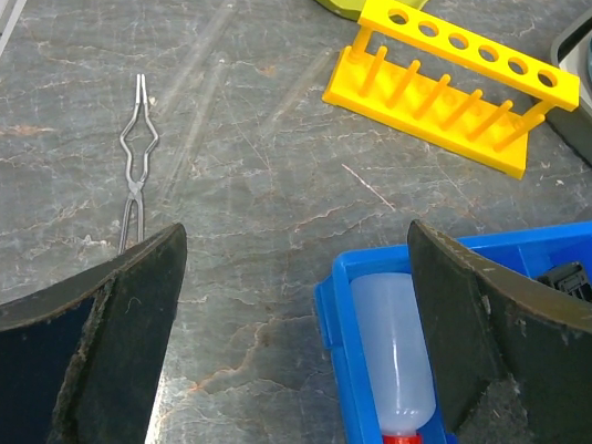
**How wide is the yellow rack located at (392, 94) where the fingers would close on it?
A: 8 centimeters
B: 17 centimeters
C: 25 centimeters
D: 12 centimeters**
D

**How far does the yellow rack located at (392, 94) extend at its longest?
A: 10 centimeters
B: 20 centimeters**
B

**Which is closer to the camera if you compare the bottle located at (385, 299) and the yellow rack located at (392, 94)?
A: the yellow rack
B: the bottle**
B

